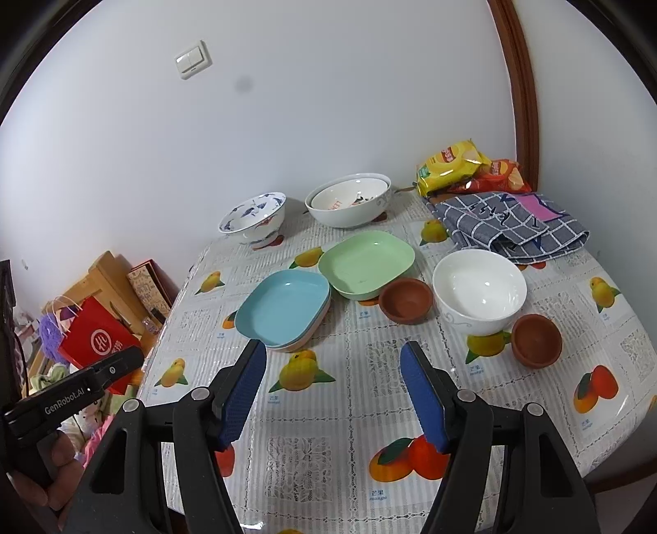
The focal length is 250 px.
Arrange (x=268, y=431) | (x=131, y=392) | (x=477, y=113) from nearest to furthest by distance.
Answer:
(x=268, y=431)
(x=477, y=113)
(x=131, y=392)

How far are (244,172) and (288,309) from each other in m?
0.425

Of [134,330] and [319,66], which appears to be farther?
[134,330]

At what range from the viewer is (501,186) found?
1.426 ft

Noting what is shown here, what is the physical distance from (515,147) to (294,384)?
81.0cm

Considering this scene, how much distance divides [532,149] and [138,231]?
1.282m

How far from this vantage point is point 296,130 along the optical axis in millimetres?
538

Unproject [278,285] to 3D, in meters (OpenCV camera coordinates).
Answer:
(-0.095, 0.010, 0.429)

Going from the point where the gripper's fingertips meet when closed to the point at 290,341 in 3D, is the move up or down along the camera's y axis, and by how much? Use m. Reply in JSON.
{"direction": "down", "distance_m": 0.042}

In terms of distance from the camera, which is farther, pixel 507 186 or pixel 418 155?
pixel 418 155

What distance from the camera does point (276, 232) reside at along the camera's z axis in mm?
598

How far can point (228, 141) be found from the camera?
54.3 cm

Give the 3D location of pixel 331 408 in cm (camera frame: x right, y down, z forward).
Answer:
(-0.2, 14.7, 26.4)

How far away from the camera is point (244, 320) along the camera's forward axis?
385 millimetres

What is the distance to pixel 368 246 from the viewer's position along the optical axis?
1.525ft

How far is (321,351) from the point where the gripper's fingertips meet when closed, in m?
0.210

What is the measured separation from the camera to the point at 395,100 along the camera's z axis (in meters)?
0.486

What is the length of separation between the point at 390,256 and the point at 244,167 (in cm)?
45.1

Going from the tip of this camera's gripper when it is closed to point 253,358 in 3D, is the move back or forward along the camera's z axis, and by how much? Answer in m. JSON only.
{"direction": "back", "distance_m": 0.029}

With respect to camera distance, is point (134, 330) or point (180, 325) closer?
point (180, 325)

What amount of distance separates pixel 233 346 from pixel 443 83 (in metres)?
0.737

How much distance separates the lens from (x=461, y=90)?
44.6 cm

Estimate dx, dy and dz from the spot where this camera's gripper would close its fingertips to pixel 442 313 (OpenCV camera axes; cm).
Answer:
(12.4, 0.1, 14.1)

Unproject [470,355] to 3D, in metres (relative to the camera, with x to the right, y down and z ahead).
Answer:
(0.162, 0.090, 0.261)

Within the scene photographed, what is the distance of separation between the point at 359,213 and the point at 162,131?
60.0cm

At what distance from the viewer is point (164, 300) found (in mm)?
794

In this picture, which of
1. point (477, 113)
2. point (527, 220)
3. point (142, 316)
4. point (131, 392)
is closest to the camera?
point (527, 220)
